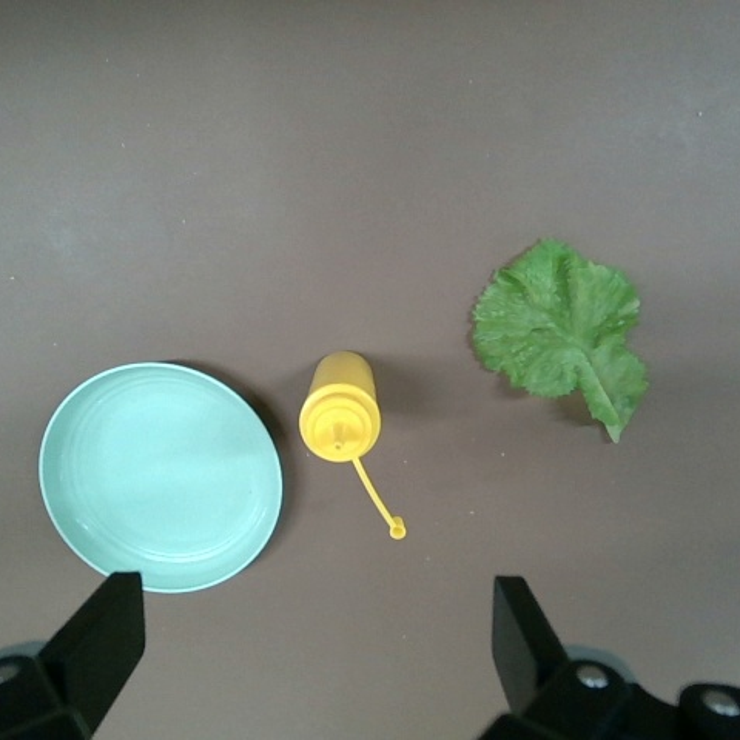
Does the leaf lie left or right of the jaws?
Right.
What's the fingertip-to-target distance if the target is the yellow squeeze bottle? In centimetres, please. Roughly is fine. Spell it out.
Eighteen centimetres.
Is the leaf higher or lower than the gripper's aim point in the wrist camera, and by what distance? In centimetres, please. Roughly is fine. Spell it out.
Seven centimetres up.
